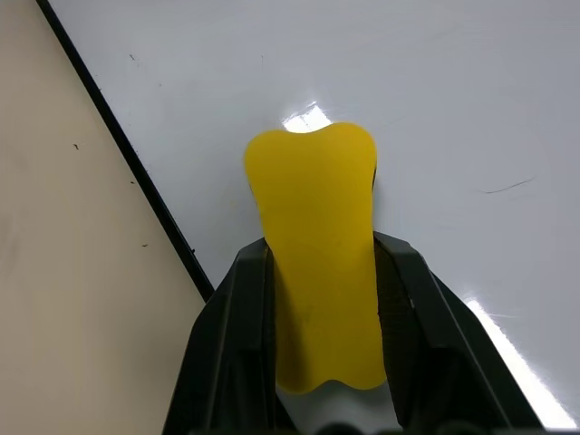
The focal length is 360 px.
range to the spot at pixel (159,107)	0.139 metres
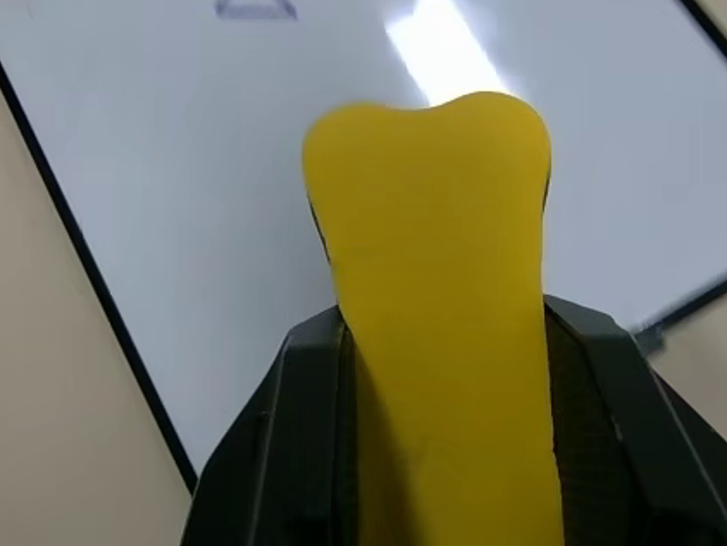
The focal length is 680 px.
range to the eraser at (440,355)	0.089 metres
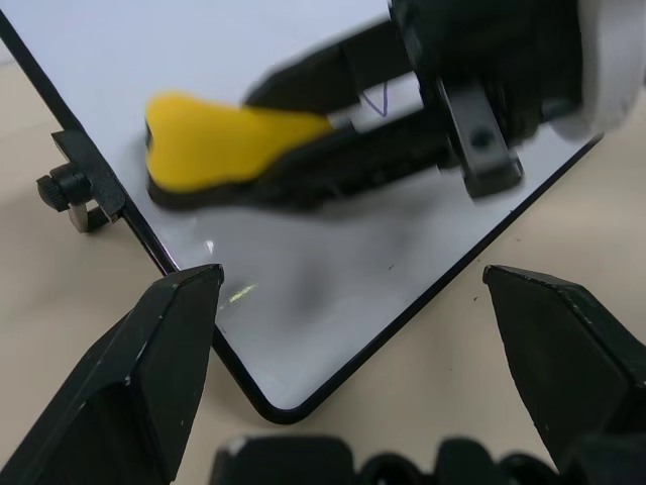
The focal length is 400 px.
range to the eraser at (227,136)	0.137 metres
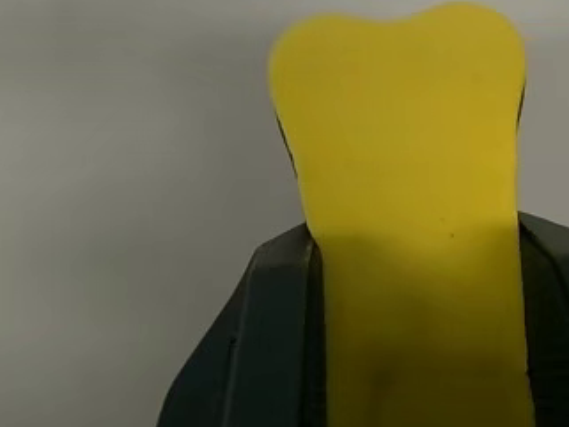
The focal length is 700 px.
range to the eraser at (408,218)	0.087 metres
